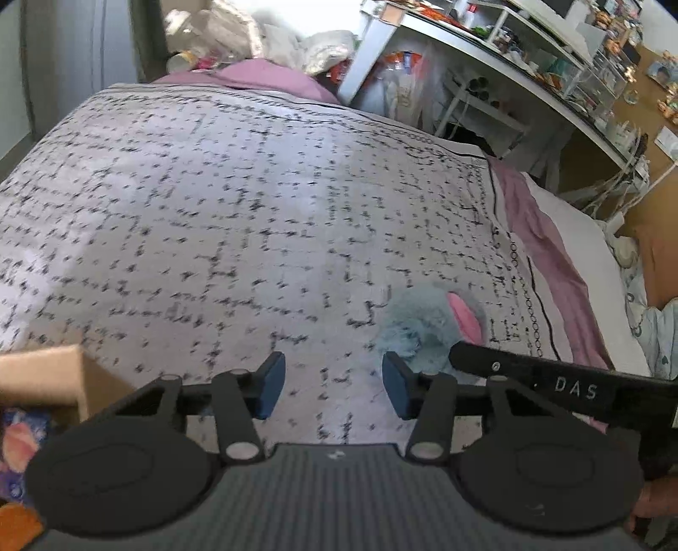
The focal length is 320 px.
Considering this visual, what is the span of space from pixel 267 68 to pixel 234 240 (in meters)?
0.473

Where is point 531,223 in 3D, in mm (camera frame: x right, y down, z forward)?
(338, -104, 461)

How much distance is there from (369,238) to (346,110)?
0.993 feet

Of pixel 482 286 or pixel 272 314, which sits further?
pixel 482 286

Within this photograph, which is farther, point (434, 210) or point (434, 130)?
point (434, 130)

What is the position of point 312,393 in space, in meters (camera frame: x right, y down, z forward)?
(-0.016, 0.078, 0.216)

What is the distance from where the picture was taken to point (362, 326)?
26.0 centimetres

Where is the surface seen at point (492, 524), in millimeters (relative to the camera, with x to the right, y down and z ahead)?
(27, 41, 37)

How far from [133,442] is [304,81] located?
0.672 m

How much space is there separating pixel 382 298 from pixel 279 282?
0.301ft

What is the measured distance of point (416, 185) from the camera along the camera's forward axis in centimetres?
40.5

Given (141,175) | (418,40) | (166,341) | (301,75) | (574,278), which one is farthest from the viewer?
(418,40)

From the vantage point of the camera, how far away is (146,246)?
9.97 inches

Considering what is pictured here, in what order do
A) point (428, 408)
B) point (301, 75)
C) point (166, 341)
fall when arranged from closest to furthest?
point (428, 408), point (166, 341), point (301, 75)

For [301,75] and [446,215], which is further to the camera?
[301,75]

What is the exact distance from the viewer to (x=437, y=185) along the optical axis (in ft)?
1.396

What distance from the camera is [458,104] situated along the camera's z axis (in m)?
0.803

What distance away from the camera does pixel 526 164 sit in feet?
3.486

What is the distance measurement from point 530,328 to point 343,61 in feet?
2.171

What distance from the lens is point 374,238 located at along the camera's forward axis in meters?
0.320

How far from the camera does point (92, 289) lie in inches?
8.44

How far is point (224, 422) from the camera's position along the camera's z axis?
0.070 m

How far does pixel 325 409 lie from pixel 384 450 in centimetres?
16.1
